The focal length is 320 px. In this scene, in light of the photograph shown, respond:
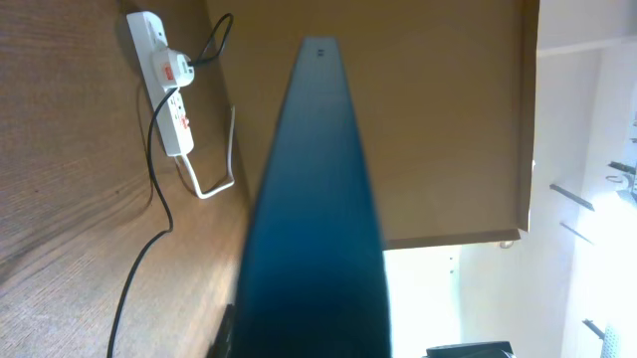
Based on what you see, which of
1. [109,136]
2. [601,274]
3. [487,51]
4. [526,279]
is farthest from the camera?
[526,279]

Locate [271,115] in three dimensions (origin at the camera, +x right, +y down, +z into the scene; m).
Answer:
(-0.128, -0.169, 0.860)

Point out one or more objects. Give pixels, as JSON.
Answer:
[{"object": "phone", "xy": [318, 199]}]

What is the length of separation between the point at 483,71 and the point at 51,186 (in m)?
0.872

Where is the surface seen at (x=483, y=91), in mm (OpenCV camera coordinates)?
(416, -222, 814)

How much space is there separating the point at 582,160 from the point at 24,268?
11.453ft

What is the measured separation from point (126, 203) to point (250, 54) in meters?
0.559

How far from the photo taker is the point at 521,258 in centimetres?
307.9

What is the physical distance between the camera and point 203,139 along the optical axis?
2.117 ft

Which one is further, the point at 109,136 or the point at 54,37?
the point at 109,136

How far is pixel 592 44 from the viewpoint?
2.268 meters

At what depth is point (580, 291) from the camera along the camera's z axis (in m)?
3.070

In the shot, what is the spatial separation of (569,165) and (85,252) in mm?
3398

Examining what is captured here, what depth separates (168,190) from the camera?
0.486 meters

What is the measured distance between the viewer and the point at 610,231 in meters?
2.590

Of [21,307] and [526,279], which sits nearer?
[21,307]

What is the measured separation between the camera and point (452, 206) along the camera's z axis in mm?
911

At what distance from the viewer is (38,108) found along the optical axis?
282 mm
